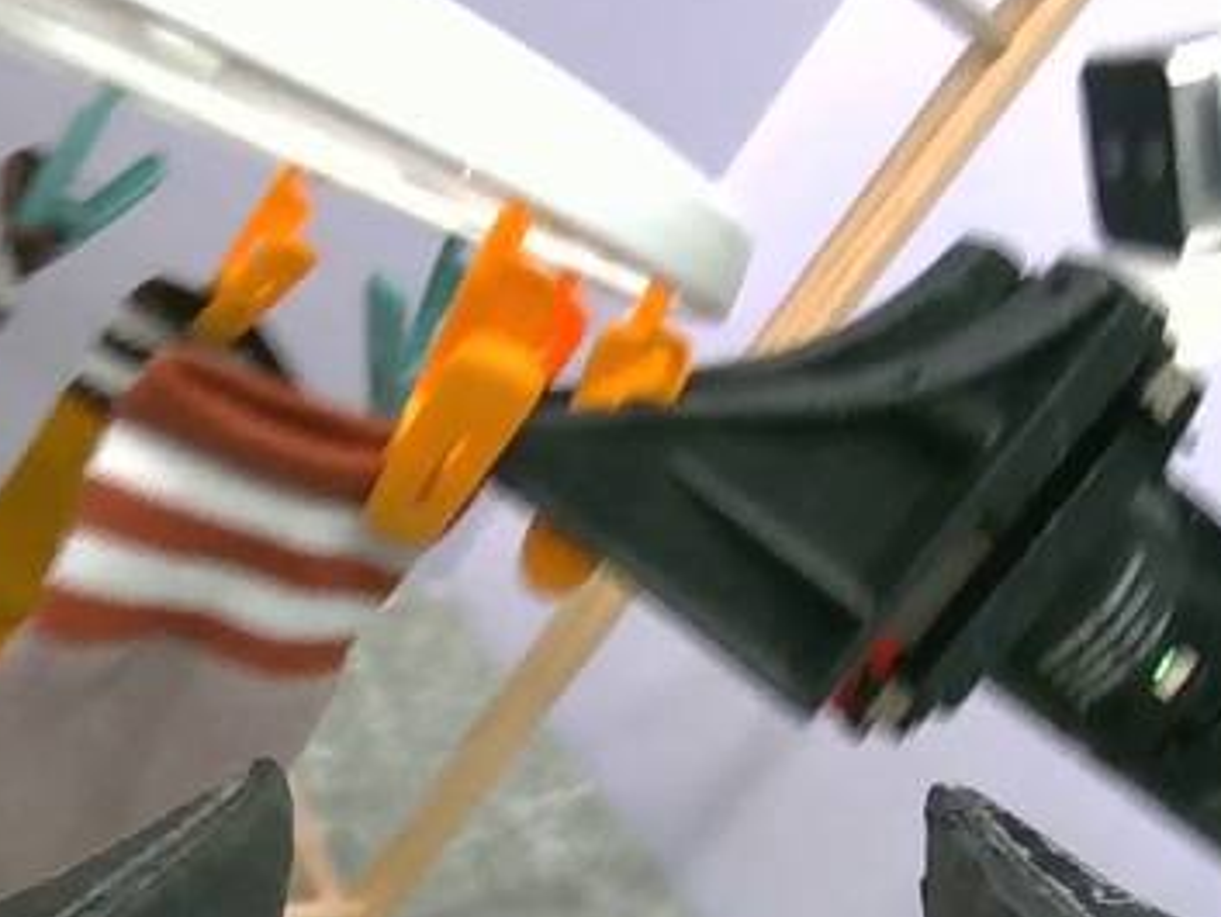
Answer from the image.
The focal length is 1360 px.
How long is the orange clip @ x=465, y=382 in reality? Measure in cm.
5.7cm.
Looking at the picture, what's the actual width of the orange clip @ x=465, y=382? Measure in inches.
0.7in.
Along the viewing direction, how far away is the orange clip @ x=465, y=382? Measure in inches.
8.8in.
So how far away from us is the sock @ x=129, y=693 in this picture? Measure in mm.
262mm.
